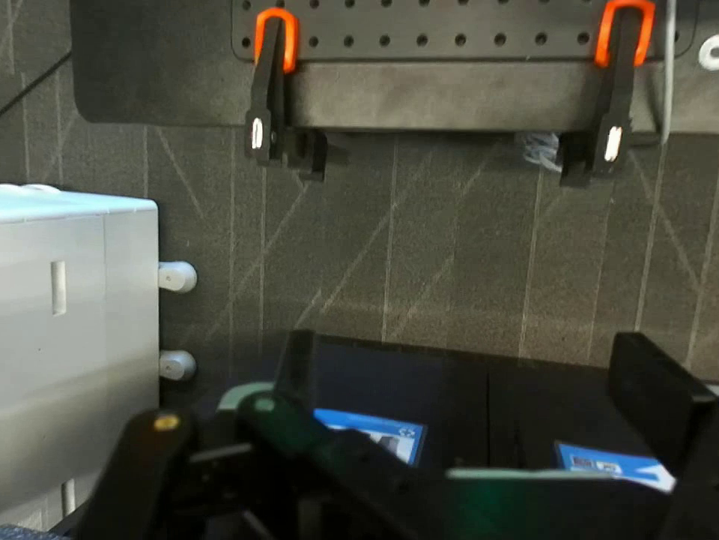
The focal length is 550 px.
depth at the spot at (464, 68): 370 mm
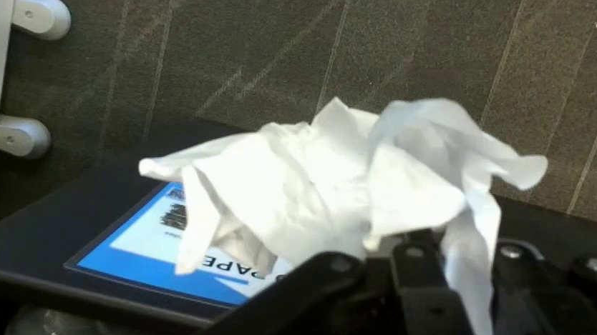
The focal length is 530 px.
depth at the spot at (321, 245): 155 mm
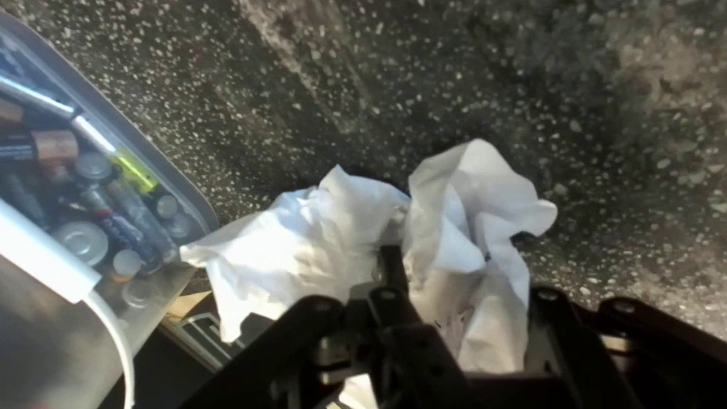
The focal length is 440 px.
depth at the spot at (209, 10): 146 mm
